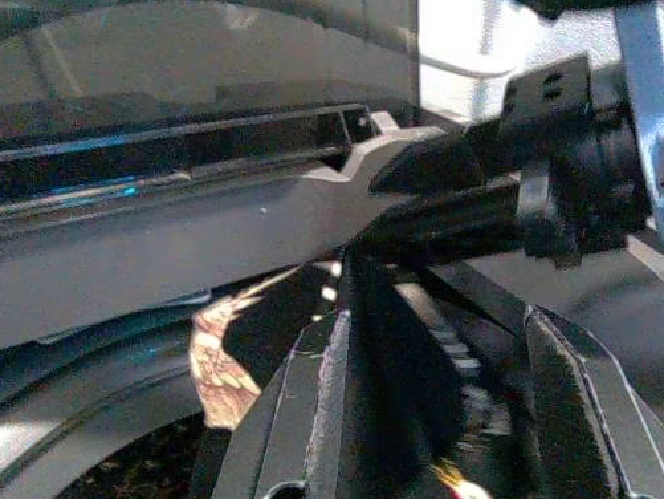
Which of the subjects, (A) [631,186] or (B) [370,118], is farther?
(B) [370,118]

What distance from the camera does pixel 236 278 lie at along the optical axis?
32.9 centimetres

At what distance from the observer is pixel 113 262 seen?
0.291 meters

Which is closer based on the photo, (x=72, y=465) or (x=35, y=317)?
(x=35, y=317)

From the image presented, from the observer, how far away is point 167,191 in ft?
0.965

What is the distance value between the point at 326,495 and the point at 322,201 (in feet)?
0.854

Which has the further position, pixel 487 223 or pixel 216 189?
pixel 216 189

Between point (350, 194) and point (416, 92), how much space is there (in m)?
0.093

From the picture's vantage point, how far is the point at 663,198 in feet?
0.454

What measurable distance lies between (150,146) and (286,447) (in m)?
0.249

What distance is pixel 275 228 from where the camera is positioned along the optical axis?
0.327 m

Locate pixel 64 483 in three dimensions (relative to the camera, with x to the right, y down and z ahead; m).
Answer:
(-0.177, 0.156, 0.367)

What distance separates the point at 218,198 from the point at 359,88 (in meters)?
0.119

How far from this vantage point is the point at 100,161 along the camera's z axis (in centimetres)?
28.2

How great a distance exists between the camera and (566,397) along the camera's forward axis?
0.081m

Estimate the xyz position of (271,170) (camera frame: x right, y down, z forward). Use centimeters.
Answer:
(-3.5, -4.6, 32.2)

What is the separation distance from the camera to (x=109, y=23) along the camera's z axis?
0.908 feet

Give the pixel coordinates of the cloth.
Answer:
(235, 356)
